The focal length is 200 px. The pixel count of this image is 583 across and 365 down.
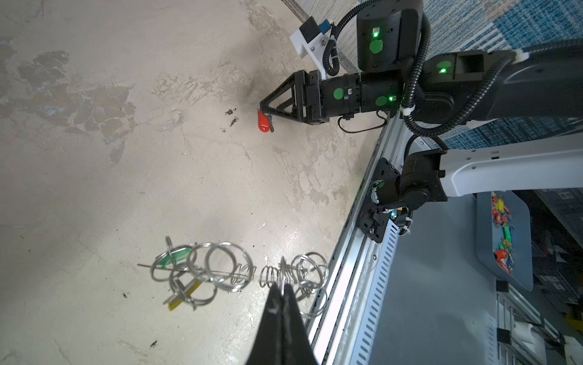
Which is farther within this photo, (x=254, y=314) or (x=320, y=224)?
(x=320, y=224)

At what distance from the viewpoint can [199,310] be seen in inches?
10.92

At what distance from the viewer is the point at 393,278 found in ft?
1.44

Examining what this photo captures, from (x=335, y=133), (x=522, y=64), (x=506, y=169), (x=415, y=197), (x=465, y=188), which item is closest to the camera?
(x=522, y=64)

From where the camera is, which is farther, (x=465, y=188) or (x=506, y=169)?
(x=465, y=188)

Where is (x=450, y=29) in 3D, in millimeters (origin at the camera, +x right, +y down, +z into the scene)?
(385, -307, 460)

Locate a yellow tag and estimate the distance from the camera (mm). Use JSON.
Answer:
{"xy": [186, 295], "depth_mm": 276}

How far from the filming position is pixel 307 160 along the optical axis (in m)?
0.43

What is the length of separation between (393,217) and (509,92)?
331mm

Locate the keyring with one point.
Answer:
(226,269)

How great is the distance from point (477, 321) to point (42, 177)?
891 millimetres

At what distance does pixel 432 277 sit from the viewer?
1.601 ft

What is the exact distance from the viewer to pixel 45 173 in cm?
24.9

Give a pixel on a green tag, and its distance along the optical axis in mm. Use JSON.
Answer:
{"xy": [172, 257], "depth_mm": 279}

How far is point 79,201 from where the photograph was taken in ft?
0.84

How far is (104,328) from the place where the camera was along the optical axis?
235 mm

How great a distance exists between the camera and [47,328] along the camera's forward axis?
217mm

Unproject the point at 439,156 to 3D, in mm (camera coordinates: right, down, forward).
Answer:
(286, -32, 366)

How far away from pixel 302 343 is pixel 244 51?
48.5 centimetres

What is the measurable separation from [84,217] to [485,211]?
95.3cm
